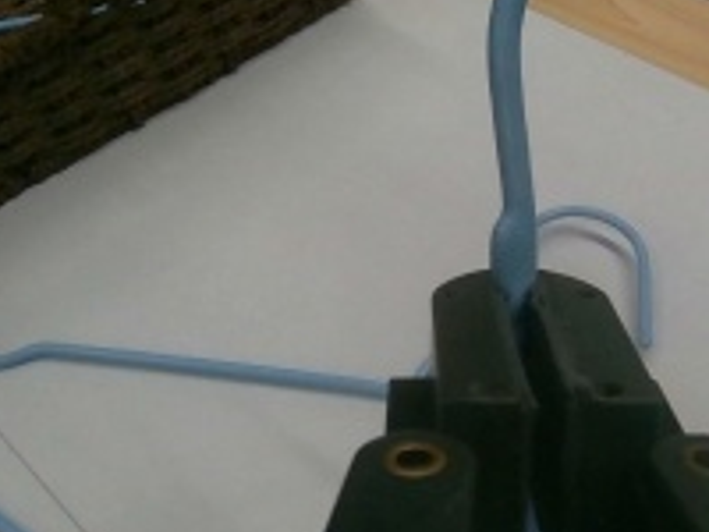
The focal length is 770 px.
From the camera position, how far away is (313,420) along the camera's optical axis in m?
0.249

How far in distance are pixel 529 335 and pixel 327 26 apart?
318mm

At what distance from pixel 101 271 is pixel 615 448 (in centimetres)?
25.5

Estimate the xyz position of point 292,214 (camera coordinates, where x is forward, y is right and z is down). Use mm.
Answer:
(308, -23, -20)

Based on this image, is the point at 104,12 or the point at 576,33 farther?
the point at 576,33

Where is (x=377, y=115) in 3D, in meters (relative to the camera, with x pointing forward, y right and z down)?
(0.341, 0.011, -0.066)

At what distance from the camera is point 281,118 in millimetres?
346

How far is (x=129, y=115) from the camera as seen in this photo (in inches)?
13.47

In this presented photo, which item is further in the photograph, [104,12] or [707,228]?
[104,12]

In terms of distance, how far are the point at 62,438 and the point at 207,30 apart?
0.612 feet

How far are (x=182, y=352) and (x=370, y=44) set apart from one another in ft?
0.599

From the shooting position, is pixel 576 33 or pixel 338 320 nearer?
pixel 338 320

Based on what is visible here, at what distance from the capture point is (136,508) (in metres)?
0.237

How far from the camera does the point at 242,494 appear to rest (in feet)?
0.771

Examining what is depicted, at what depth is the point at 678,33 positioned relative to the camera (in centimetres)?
39.2

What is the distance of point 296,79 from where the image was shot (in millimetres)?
362

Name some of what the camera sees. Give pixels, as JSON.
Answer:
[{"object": "blue wire hanger", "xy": [505, 125]}]

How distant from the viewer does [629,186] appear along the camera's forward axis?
0.982 ft
